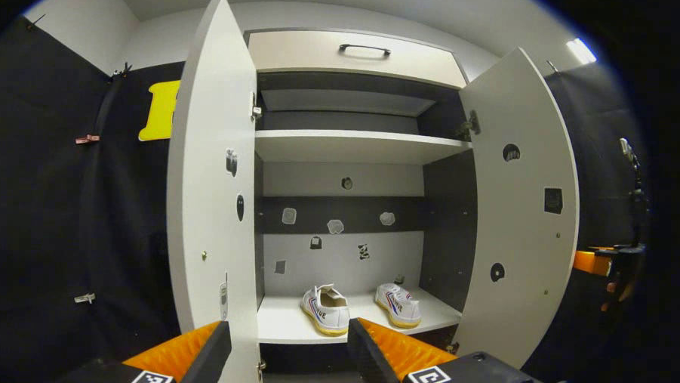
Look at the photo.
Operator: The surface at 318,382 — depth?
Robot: About 39.9 cm
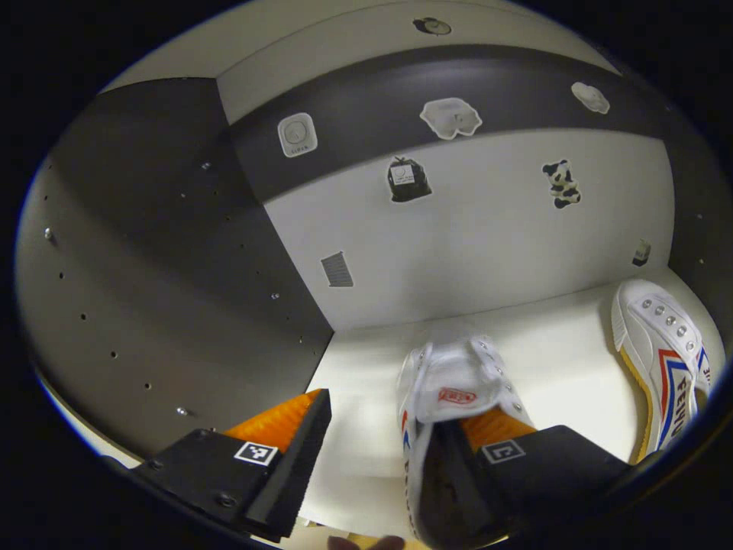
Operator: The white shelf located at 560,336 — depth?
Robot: About 18.2 cm
